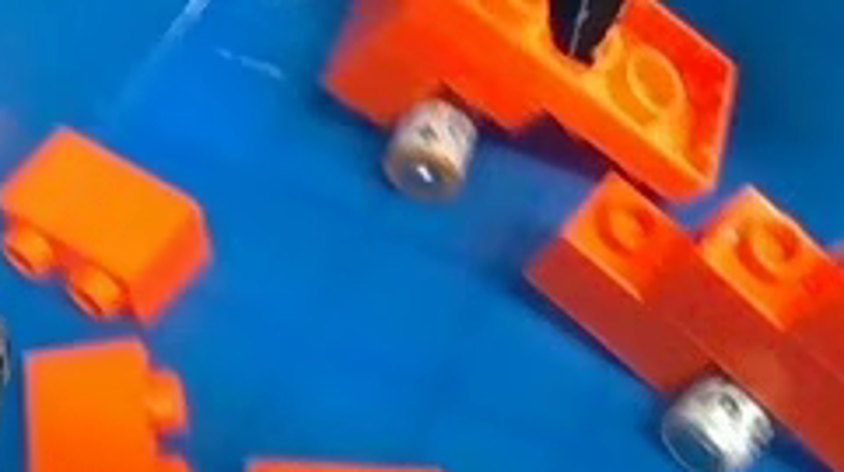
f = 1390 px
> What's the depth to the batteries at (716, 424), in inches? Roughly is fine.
The batteries at (716, 424) sits about 8 inches away.
